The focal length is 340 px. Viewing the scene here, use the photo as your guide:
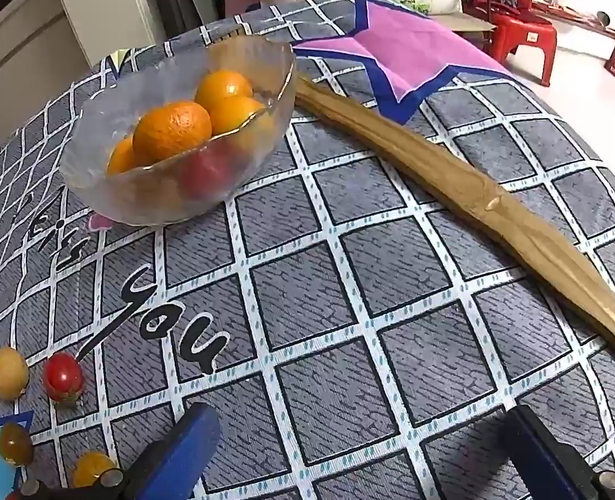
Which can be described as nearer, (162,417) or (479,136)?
(162,417)

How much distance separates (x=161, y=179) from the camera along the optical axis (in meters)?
0.117

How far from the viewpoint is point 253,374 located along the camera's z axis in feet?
0.381

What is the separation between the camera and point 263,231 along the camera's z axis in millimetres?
150

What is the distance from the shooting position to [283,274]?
0.449 feet

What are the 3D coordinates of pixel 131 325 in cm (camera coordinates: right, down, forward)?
(-8.0, 3.0, 13.5)

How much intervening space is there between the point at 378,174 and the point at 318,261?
0.055 metres

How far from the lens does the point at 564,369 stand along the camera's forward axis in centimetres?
9.6

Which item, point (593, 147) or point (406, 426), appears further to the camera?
point (593, 147)

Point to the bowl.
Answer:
[98, 176]

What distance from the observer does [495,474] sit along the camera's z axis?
0.272ft

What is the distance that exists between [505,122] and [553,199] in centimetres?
5.6

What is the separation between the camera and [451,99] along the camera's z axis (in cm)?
18.0

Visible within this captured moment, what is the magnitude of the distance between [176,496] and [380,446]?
0.222 feet

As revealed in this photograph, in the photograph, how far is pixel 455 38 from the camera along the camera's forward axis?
0.754 ft

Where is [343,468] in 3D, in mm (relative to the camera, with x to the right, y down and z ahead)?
(10, 71, 94)

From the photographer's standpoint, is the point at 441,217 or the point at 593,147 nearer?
the point at 441,217

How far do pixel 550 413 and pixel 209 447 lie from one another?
0.406 feet
